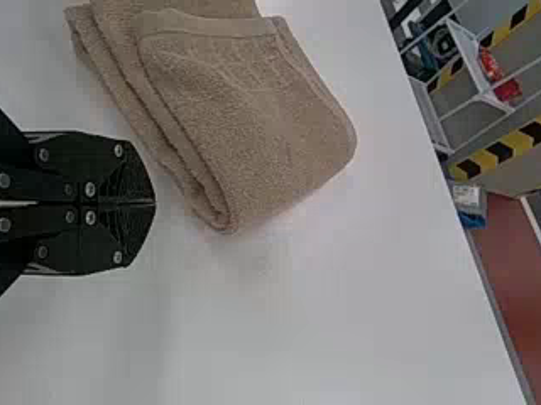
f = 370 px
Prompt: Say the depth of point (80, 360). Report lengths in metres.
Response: 0.198

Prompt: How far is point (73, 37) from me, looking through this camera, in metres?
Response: 0.286

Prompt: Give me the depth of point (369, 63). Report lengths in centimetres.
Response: 51.6

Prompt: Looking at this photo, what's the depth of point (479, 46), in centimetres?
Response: 197.7

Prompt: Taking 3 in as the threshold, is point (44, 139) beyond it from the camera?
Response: yes

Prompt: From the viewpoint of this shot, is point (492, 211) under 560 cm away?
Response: yes

